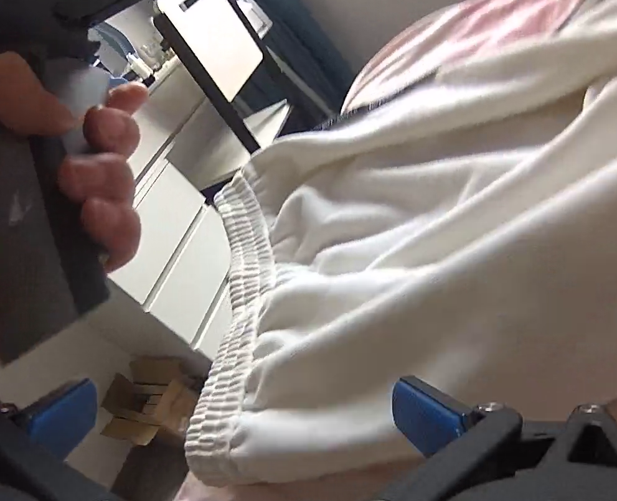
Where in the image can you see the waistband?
(238, 320)

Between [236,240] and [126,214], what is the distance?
307mm

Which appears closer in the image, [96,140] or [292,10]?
[96,140]

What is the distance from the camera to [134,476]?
1362 mm

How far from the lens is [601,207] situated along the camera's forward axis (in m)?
0.23

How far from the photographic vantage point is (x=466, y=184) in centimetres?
35.7

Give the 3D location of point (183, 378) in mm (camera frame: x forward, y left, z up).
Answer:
(1250, 349, -365)

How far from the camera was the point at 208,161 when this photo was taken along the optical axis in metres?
1.60

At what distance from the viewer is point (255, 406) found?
292mm

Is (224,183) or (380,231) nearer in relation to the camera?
(380,231)

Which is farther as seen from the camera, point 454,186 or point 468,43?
point 468,43

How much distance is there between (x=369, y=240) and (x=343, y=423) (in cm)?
16.4

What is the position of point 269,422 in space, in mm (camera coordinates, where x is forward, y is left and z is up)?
(272, 22, -106)

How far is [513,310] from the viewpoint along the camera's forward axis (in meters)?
0.23

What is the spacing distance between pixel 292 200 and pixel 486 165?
0.19 m

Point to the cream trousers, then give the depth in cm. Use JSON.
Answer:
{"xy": [456, 234], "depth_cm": 31.7}

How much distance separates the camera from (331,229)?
0.40m

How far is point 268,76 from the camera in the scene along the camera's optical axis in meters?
1.61

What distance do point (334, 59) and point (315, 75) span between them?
0.11 meters
